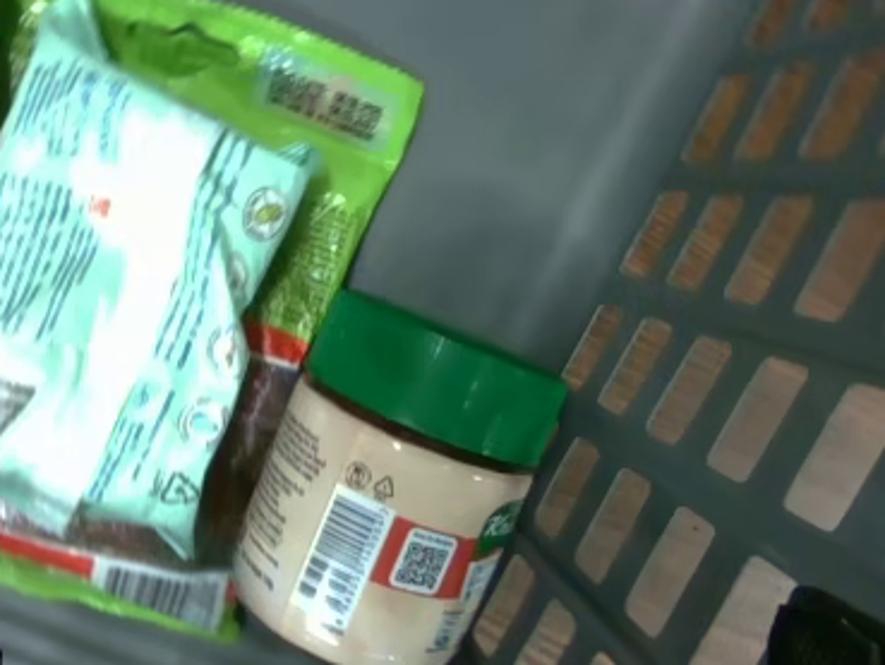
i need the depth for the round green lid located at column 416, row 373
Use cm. I'd say 17.5 cm.
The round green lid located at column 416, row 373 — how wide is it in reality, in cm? Probably around 2.4 cm.
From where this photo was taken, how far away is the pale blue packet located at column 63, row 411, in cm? 18.3 cm, roughly.
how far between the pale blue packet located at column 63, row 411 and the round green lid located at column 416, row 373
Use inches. My estimate is 3.3 in.
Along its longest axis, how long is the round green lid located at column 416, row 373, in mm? Approximately 61 mm.
